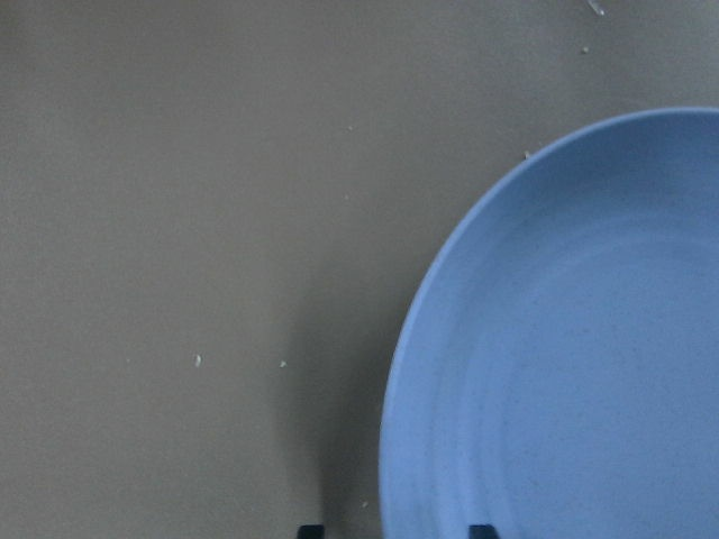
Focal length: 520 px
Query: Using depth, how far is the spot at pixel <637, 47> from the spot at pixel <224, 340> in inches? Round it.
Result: 8 in.
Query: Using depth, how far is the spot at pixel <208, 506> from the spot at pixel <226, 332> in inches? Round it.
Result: 2 in.
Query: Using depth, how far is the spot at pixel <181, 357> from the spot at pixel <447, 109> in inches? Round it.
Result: 5 in.
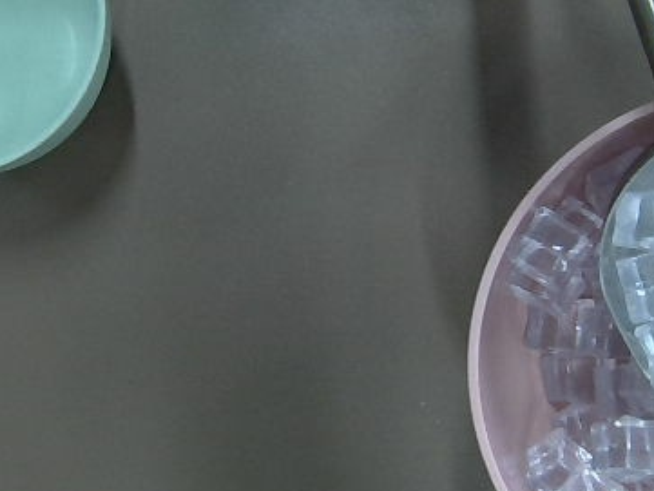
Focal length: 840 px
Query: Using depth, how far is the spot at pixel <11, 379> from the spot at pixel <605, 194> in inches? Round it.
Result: 11 in.
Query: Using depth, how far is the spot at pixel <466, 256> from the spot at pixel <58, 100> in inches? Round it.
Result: 8 in.
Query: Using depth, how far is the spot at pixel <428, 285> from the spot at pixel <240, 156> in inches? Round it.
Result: 4 in.
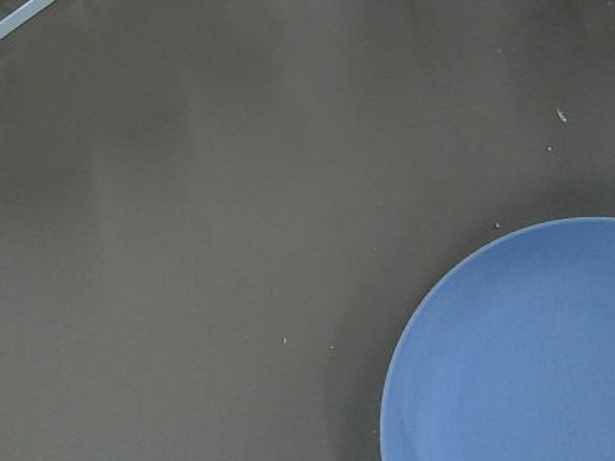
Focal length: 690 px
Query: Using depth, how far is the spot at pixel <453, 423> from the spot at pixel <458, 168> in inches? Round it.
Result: 6 in.
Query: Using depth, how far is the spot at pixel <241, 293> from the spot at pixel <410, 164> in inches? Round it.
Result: 5 in.
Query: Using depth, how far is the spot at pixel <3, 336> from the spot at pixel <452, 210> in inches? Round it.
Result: 11 in.
